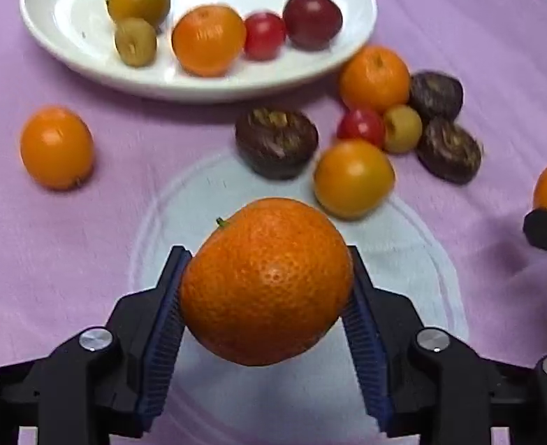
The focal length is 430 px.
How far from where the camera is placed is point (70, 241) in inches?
7.31

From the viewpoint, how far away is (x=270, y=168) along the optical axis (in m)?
0.213

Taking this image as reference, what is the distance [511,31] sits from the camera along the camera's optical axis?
34.8cm

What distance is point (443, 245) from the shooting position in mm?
220

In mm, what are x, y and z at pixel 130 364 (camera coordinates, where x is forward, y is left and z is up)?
(77, 27, -28)

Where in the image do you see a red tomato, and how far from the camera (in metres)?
[360,126], 0.222 metres

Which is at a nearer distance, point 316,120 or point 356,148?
point 356,148

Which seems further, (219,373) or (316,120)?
(316,120)

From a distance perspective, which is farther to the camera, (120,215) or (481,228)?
(481,228)

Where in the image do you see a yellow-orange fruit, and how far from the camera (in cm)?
(353, 179), 19.8 cm

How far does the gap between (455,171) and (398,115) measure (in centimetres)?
4.7

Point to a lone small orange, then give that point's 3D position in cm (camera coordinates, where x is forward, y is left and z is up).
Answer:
(56, 147), at (17.7, 9.9, 3.1)

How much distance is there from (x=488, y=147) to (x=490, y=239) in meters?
0.075

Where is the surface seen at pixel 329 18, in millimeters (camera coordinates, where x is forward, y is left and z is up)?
(246, -36, 127)

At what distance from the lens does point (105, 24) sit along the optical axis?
0.253 meters

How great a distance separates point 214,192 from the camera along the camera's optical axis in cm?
21.3

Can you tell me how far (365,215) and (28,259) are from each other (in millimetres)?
169

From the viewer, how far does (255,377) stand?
17.1cm

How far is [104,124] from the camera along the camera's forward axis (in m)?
0.220

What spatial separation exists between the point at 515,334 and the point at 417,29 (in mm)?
255
